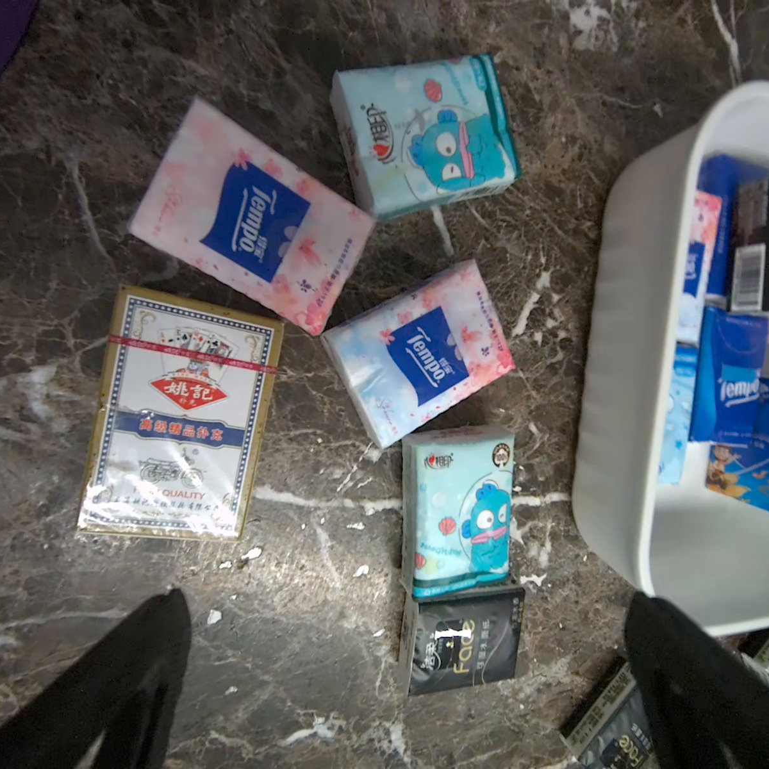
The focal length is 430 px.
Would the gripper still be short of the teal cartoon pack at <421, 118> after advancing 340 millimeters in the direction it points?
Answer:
No
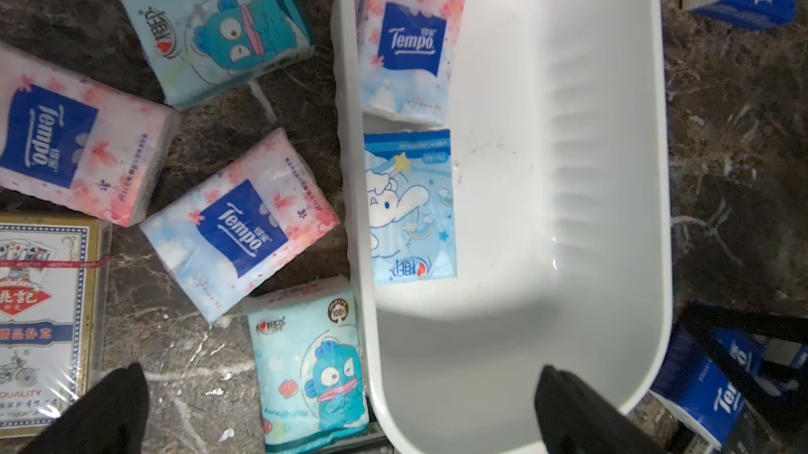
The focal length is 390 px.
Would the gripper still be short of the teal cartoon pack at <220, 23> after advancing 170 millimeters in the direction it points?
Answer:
No
